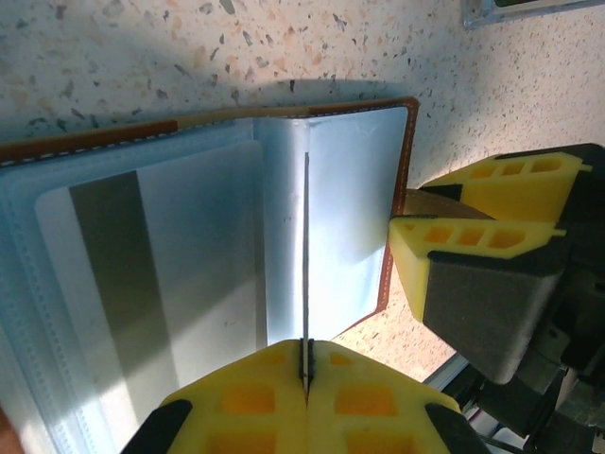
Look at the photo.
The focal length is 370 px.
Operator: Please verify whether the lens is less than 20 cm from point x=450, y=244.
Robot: Yes
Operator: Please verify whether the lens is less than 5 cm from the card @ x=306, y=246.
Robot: No
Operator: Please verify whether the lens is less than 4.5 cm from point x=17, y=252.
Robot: No
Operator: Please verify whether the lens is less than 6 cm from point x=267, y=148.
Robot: No
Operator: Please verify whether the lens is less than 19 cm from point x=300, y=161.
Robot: Yes
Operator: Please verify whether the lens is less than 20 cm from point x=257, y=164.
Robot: Yes
